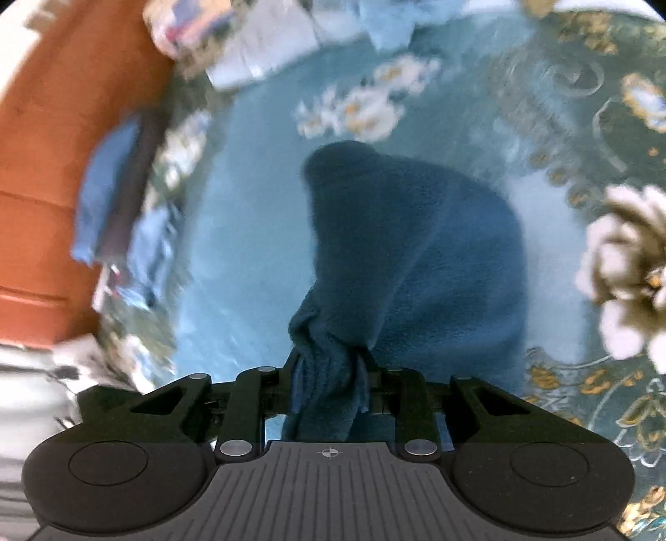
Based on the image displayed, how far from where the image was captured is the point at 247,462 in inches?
2.06

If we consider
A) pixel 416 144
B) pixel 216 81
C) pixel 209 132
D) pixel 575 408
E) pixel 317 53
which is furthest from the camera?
pixel 209 132

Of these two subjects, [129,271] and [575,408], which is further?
[129,271]

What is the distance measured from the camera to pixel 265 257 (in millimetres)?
413

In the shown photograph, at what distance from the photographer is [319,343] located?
0.125 m

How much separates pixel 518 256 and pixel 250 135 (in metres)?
0.473

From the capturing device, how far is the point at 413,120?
32.1 cm

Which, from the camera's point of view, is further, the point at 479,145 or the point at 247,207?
the point at 247,207

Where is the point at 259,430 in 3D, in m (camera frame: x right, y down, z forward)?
(-0.016, 0.032, 0.064)

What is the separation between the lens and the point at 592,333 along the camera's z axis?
0.189 m

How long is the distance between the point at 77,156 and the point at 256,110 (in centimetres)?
67.0

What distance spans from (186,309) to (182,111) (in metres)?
0.598

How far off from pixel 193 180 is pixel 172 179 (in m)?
0.114

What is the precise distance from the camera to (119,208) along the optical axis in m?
0.659

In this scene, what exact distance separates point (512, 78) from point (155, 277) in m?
0.673

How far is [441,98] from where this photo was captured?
302 millimetres

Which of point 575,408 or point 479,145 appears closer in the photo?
point 575,408

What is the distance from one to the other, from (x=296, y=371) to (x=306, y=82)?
1.646 ft

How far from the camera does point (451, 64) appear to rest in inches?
11.72

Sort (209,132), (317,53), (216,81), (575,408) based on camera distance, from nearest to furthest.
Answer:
(575,408), (317,53), (216,81), (209,132)

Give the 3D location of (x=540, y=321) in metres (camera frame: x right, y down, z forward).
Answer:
(0.178, 0.029, 0.218)

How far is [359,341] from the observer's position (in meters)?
0.126

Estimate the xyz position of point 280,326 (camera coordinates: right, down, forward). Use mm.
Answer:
(-60, 49, 378)
